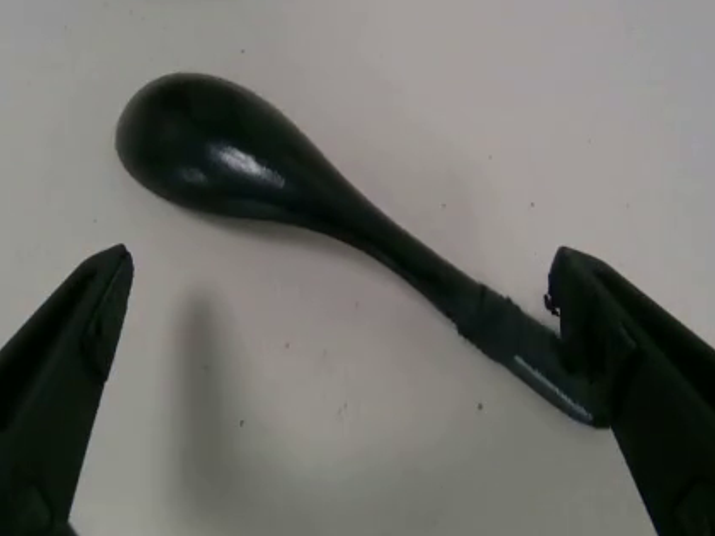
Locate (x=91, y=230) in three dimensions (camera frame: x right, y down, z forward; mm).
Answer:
(-78, -11, 155)

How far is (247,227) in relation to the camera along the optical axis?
0.529ft

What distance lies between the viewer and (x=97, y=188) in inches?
6.19

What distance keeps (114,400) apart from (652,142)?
0.592ft

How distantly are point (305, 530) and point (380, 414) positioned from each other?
0.123ft

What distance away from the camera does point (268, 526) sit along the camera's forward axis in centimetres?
14.9

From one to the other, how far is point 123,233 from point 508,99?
0.12 m

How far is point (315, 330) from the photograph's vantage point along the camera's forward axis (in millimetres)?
159

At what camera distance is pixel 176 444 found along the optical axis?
149 mm

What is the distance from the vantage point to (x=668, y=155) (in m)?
0.18

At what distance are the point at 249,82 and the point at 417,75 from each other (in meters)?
0.05

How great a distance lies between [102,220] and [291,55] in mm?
77

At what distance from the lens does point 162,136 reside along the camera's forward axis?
14.9 cm

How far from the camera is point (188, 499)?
5.80 inches

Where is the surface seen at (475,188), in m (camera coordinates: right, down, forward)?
(0.035, -0.024, 0.173)

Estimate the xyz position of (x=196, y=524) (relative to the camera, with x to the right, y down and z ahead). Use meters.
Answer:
(-0.044, 0.070, 0.147)

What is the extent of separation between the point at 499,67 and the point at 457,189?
4.3 cm

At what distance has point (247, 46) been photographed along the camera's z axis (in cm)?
17.1
